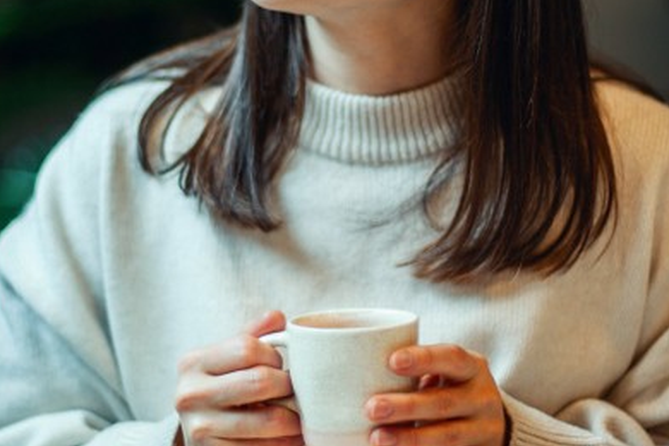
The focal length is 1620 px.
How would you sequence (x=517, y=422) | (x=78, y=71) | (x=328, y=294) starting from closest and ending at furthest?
(x=517, y=422) → (x=328, y=294) → (x=78, y=71)

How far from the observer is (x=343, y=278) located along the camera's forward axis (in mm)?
1323

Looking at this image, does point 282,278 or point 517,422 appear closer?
point 517,422

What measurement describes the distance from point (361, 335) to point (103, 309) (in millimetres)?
476

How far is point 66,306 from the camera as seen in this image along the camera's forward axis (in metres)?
1.33

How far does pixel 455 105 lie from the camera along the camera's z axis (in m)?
1.35

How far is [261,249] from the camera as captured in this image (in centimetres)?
134

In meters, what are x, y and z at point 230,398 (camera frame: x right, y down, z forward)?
(-0.06, 0.11, 1.02)

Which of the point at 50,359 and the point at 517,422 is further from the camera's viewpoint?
the point at 50,359

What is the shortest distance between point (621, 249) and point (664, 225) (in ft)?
0.15

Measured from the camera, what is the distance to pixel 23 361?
4.32 feet

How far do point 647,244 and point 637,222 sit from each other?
23 mm

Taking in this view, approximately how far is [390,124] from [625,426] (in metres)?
0.31

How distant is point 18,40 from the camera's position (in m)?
3.39

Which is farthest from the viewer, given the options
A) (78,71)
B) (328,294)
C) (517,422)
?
(78,71)

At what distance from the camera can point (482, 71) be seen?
1329 millimetres

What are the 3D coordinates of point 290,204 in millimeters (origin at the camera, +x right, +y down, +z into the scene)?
(-36, -15, 1344)

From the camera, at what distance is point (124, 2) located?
3043 millimetres

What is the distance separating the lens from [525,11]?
1332 millimetres

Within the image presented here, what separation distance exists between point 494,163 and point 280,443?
1.22 ft

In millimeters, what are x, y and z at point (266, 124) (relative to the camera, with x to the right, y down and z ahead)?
(-57, -83, 1363)

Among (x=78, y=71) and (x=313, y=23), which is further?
(x=78, y=71)

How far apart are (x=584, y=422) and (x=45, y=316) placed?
17.2 inches
